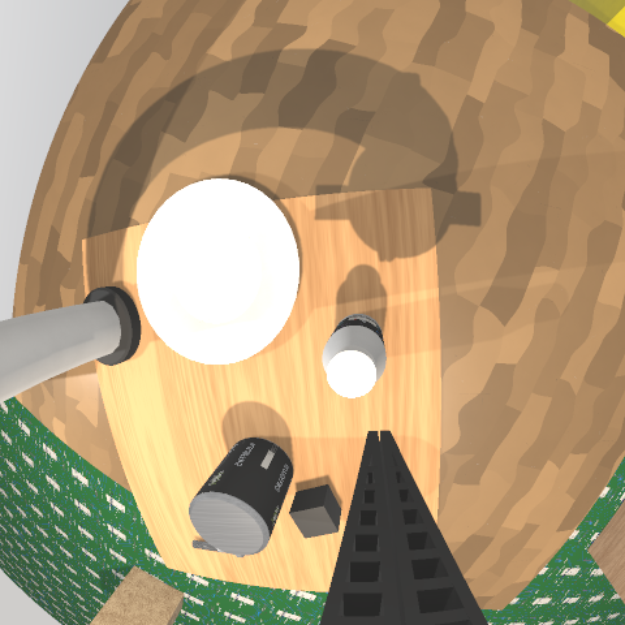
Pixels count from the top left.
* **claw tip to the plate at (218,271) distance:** 0.24 meters.
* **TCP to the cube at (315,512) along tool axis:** 0.12 meters.
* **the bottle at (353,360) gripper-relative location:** 0.01 meters to the left, then 0.01 meters up, then 0.07 meters forward.
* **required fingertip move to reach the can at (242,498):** 0.10 meters to the left, then 0.11 meters down, then 0.07 meters forward.
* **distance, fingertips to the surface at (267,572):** 0.40 meters.
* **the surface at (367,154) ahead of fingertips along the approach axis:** 0.21 meters.
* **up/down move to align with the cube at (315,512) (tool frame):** 0.18 meters down.
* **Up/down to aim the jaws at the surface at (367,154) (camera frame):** Up.
